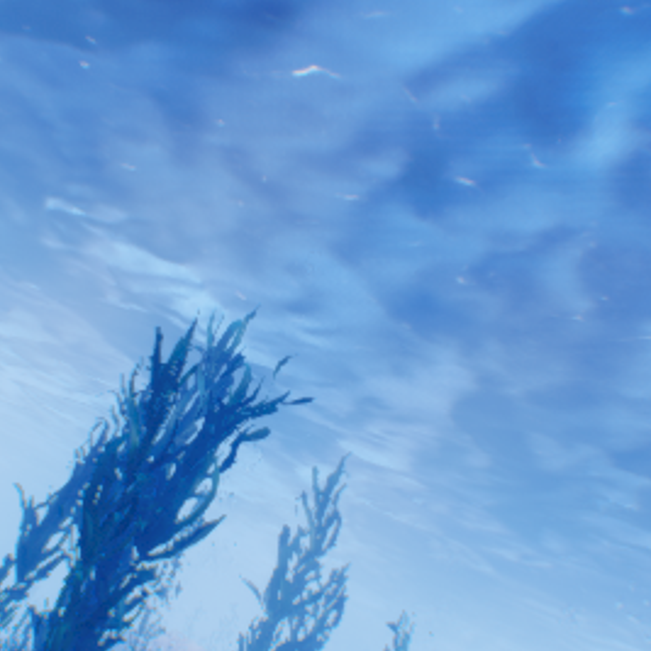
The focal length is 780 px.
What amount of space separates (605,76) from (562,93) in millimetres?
531

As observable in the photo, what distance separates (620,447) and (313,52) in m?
11.2

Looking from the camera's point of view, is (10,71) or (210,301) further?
(210,301)

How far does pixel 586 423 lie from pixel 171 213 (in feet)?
31.1

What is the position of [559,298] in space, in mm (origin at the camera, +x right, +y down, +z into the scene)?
(3681, -361, 13055)

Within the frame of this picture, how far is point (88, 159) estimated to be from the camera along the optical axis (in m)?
14.5

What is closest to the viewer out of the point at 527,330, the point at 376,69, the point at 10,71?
the point at 376,69

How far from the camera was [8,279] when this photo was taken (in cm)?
2207

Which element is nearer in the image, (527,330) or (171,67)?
(171,67)

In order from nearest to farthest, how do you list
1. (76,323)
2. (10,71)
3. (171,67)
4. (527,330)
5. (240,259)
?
(171,67) < (10,71) < (527,330) < (240,259) < (76,323)

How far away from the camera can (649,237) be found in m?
11.1

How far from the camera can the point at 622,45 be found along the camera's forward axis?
863cm

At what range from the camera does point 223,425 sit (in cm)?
756

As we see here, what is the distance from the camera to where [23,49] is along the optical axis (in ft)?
40.1

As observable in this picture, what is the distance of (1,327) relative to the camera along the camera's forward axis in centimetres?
2703

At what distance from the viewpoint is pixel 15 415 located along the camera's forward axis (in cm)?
4209

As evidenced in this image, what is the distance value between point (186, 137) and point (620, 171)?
6511 mm

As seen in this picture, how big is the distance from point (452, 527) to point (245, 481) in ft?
34.0

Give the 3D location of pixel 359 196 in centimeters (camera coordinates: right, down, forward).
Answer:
(46, -196, 1251)

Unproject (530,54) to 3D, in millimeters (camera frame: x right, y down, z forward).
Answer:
(2187, -2921, 9113)

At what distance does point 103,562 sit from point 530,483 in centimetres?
1626

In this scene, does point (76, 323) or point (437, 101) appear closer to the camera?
point (437, 101)

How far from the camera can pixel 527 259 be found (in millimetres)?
12435
